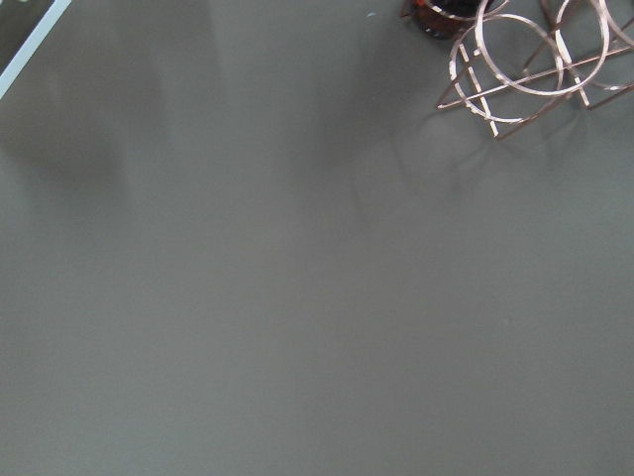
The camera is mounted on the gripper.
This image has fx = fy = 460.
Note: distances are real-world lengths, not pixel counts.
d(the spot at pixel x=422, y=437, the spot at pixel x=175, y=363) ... 22.3 cm
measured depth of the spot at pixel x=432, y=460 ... 39.8 cm
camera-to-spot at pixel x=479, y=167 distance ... 41.0 cm
